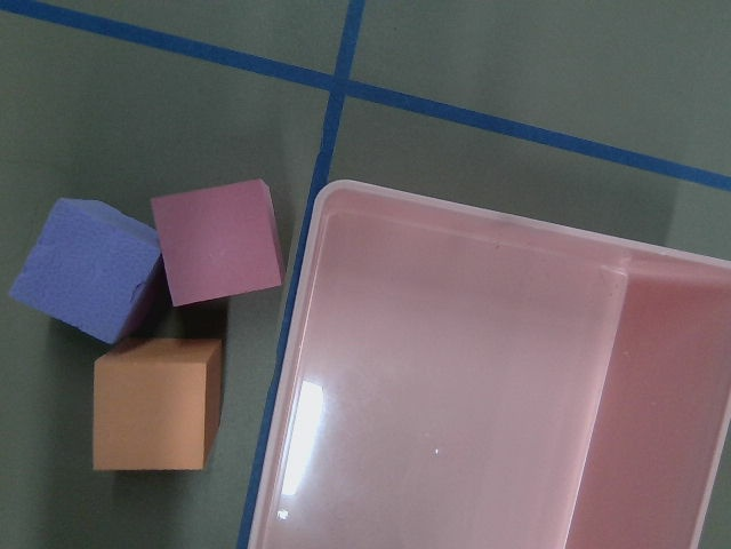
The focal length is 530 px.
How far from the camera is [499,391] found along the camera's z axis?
1.234 feet

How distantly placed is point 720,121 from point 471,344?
0.794ft

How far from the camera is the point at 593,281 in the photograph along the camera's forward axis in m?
0.376

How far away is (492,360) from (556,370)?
4.9cm

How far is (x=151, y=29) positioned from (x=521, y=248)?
280 mm

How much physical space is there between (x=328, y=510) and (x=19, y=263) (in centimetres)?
26.1

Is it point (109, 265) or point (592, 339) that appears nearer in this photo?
point (109, 265)

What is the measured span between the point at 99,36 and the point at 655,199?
388 mm

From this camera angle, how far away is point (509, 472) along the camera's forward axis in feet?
1.256

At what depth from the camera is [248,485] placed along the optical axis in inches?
14.29

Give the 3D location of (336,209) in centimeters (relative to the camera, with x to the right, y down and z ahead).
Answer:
(-1.9, -4.2, 34.9)

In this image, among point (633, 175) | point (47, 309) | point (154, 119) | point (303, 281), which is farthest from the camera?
point (633, 175)

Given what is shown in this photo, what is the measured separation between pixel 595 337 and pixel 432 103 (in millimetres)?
203

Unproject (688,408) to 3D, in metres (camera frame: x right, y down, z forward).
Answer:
(0.192, 0.081, 0.312)

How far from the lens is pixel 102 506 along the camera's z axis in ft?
1.154

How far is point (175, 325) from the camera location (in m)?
0.347

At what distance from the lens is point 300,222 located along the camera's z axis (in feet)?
1.149

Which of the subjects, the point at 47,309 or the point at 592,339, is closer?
the point at 47,309

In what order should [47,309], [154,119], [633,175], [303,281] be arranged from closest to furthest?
[303,281] → [47,309] → [154,119] → [633,175]

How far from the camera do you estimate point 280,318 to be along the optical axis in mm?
355

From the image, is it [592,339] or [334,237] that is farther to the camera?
[592,339]

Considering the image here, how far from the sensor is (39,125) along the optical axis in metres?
0.325

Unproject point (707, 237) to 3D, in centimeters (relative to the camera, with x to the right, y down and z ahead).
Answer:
(25.1, -2.6, 38.6)
